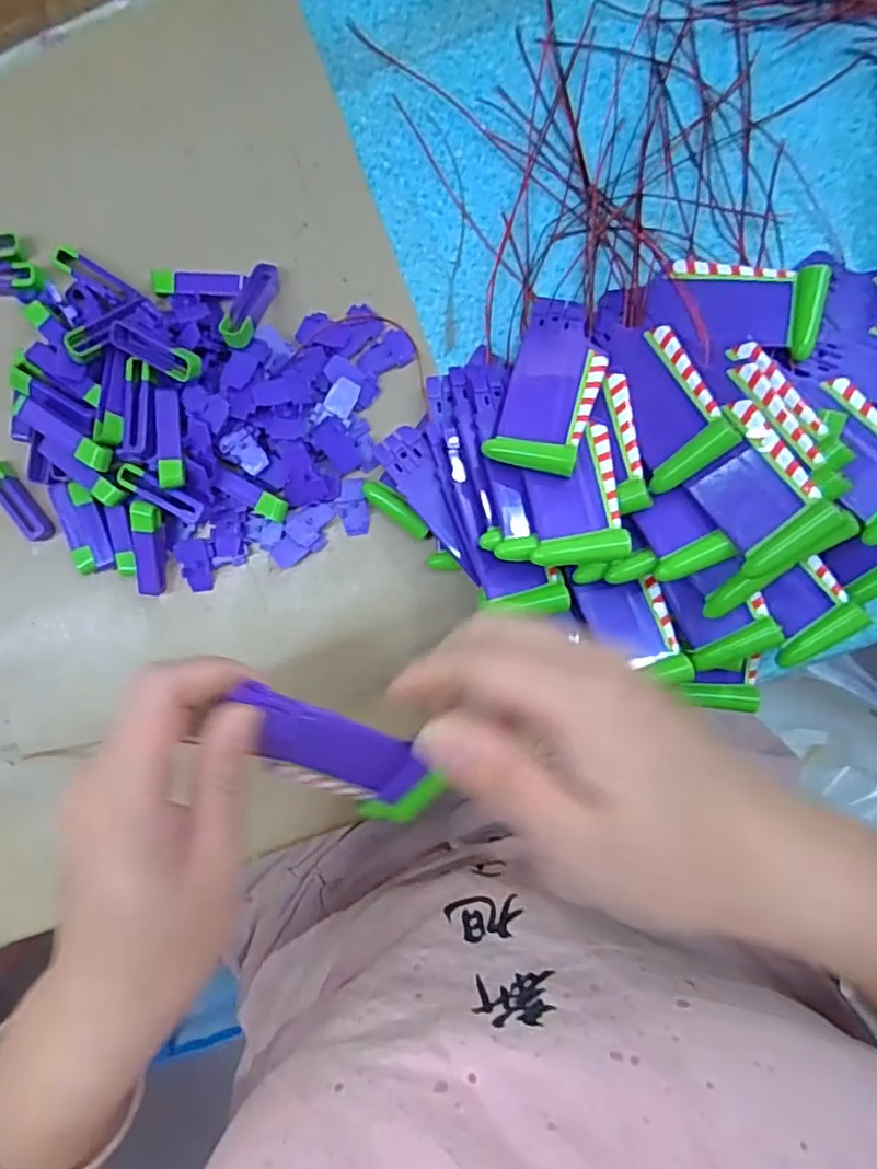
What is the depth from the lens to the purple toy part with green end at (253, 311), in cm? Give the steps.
Opposite edges: (272, 264), (227, 346)
Actual size across the view ≈ 4.3 cm
Size in pixels = √((272 - 227)² + (346 - 264)²) = 94 px
Focal length ≈ 660 px
Depth = focal length · actual size / size in pixels = 660 · 4.3 / 94 = 30.2 cm
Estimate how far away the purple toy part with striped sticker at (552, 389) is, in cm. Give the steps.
Opposite edges: (577, 305), (525, 469)
Actual size across the view ≈ 7.4 cm
Size in pixels = √((577 - 525)² + (469 - 305)²) = 172 px
Depth = focal length · actual size / size in pixels = 660 · 7.4 / 172 = 28.4 cm
